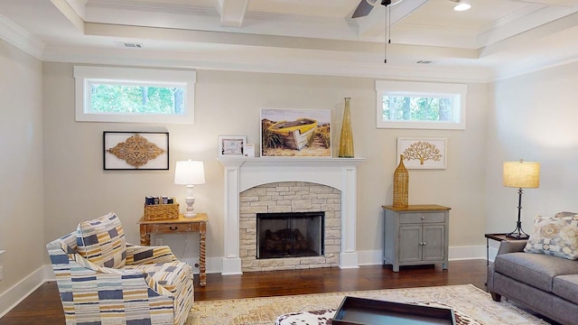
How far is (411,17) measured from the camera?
411cm

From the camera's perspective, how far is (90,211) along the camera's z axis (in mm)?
4527

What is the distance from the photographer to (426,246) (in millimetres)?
4871

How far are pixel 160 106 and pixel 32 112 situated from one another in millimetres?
1309

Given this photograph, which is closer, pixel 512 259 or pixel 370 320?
pixel 370 320

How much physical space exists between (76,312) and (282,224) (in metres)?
2.63

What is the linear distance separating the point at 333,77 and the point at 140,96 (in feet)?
7.85

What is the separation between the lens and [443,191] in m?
5.38

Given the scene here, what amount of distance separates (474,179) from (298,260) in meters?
2.72

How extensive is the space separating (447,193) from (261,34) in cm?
329

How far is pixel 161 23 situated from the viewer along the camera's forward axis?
3.93m

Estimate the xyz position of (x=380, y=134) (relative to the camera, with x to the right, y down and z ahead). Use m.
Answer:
(1.21, -0.38, 5.18)

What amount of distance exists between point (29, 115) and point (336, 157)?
3.44 metres

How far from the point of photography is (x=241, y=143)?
4.78 m

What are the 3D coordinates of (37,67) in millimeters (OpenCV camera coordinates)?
(-2714, -1028, 4230)

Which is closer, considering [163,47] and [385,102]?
[163,47]

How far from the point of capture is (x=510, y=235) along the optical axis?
4.39 m

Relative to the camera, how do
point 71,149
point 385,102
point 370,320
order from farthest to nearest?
point 385,102
point 71,149
point 370,320

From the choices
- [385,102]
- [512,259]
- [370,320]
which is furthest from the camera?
[385,102]

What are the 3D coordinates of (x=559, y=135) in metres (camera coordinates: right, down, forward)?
(3.03, -0.30, 4.39)

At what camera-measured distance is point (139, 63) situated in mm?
4547

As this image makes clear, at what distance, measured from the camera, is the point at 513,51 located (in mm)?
4285

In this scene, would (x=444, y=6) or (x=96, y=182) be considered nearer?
(x=444, y=6)
